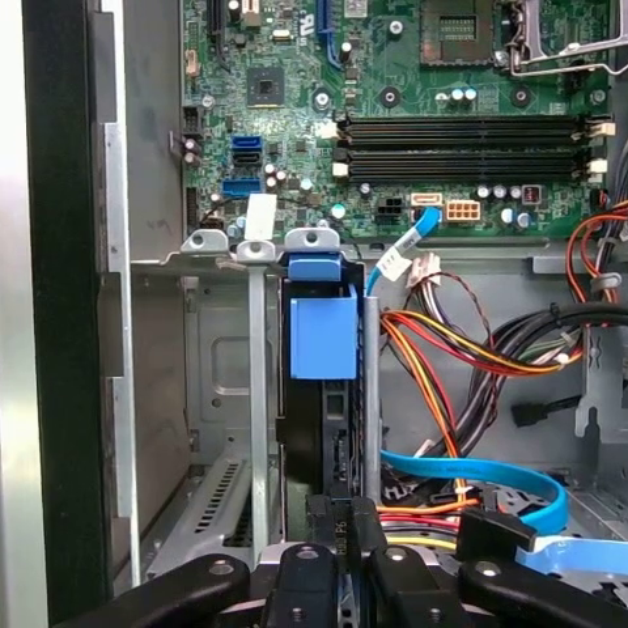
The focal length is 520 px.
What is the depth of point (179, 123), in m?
0.30
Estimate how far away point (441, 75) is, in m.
0.30
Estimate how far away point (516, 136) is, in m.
0.29
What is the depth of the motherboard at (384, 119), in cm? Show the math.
True size ≈ 23.4 cm
Opposite edges: (183, 119), (602, 119)
Size in the image = 602 − 183 = 419 px
Distance = focal length × true size ÷ size in the image = 520 × 23.4 ÷ 419 = 29.0 cm
